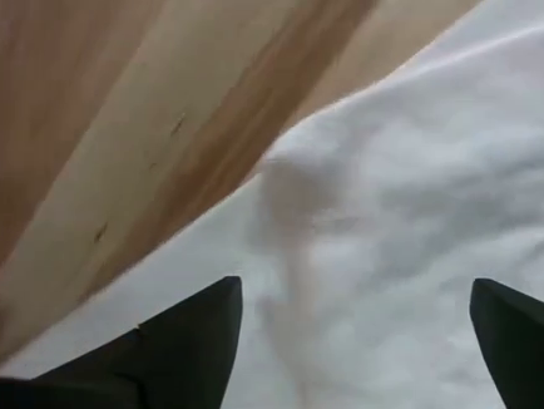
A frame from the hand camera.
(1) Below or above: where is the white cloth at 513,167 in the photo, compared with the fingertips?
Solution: Above
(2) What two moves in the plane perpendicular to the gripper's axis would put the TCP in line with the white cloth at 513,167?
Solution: Right: 49 mm, then up: 31 mm
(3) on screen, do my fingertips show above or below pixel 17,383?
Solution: Above
